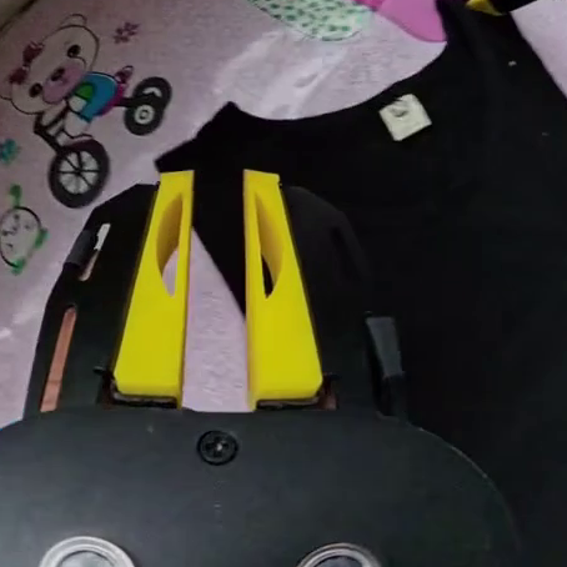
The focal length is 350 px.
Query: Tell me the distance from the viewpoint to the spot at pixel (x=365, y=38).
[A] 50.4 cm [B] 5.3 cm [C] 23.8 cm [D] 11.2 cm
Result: C
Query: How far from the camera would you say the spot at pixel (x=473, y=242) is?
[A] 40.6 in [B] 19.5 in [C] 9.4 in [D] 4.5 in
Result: C
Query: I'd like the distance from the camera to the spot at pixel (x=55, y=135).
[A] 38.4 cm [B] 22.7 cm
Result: B
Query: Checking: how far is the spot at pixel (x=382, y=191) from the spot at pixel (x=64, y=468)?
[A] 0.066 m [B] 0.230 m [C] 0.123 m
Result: B
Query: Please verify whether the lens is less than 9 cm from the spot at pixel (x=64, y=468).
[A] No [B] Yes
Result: B
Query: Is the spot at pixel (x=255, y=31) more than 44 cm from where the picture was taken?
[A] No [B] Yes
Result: A
